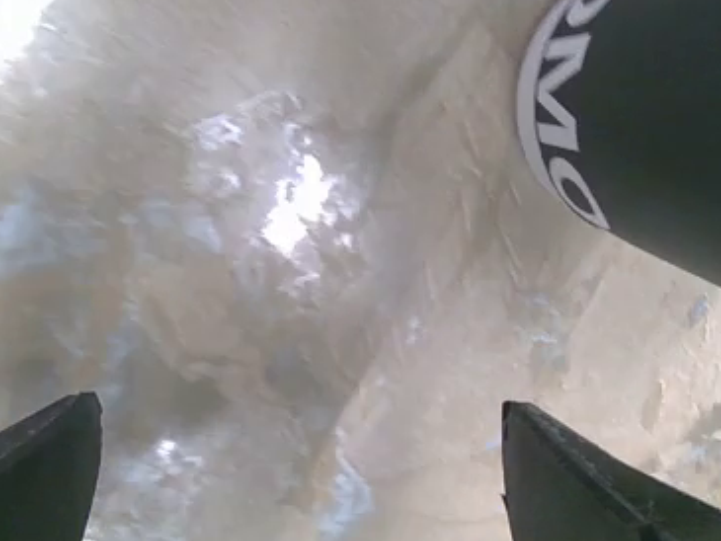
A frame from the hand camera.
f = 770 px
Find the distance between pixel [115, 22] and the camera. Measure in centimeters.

Estimated at 15.6 centimeters.

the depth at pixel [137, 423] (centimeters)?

That's 17.2 centimeters.

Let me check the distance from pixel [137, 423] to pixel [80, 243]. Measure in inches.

About 1.7 inches apart.

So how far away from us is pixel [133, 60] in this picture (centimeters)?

Around 15.8 centimeters.

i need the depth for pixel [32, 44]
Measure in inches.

Maybe 6.0 inches.

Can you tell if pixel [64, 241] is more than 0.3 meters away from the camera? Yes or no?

no

